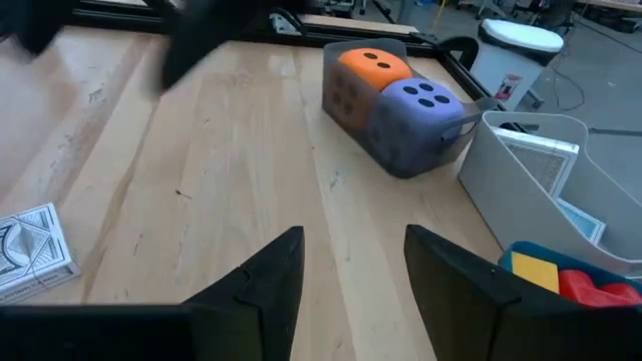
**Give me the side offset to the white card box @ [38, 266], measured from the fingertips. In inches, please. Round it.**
Left by 8 inches

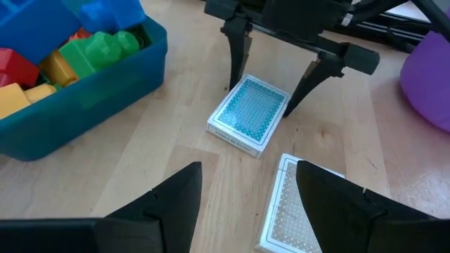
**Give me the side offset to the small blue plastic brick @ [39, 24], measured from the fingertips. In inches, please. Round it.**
Left by 7 inches

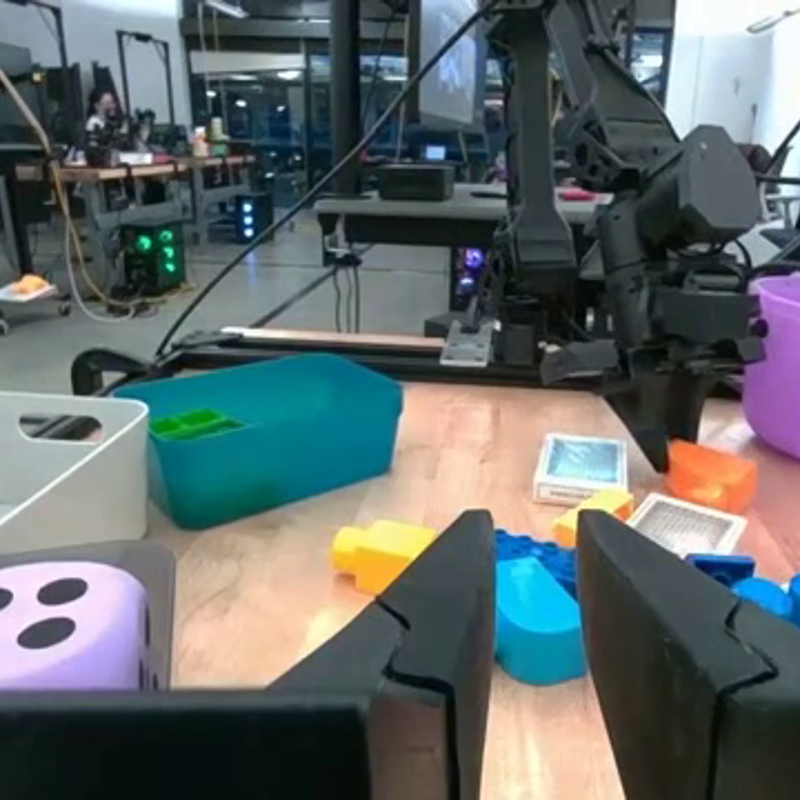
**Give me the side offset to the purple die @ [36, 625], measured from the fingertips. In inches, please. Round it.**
Left by 6 inches

